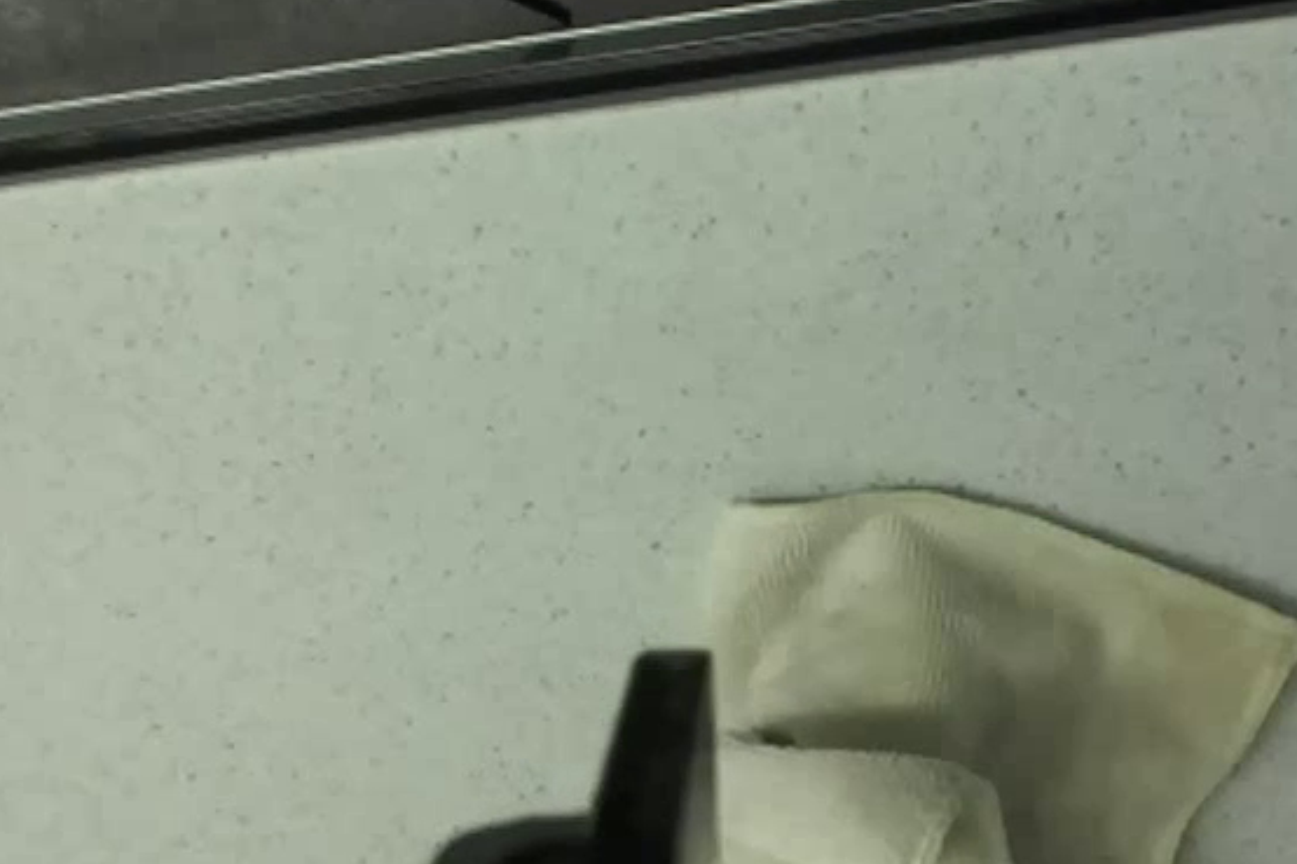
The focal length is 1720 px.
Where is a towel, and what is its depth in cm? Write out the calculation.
Position in the image: (1040, 694)
Edge pixels: (710, 651), (1175, 854)
Size in pixels = √((1175 - 710)² + (854 - 651)²) = 507 px
Physical size ≈ 12.9 cm
Depth = focal length · physical size / size in pixels = 1720 · 12.9 / 507 = 43.8 cm
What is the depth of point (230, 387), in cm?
43.2
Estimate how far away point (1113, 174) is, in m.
0.383
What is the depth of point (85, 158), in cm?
42.3
